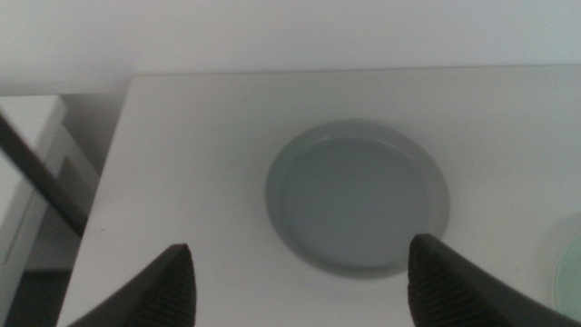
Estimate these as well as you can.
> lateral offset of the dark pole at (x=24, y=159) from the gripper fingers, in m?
Something like 0.221 m to the left.
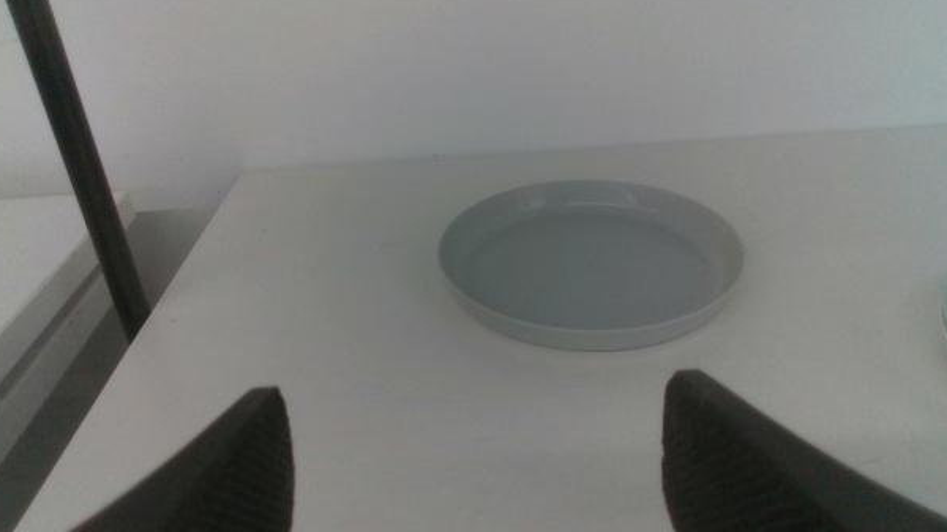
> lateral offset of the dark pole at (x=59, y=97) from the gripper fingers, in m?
Something like 0.214 m to the left.
